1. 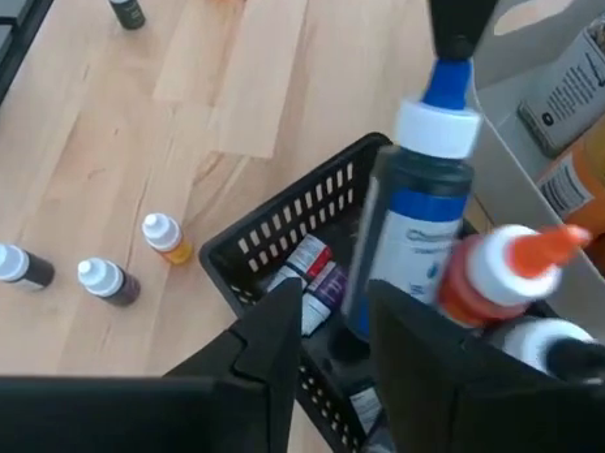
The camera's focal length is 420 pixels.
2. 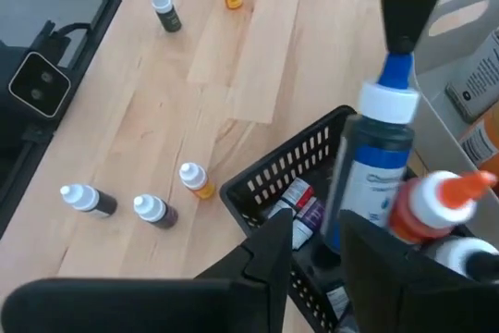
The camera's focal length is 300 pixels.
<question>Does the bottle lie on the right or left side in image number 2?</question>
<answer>left</answer>
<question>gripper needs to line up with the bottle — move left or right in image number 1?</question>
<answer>left</answer>
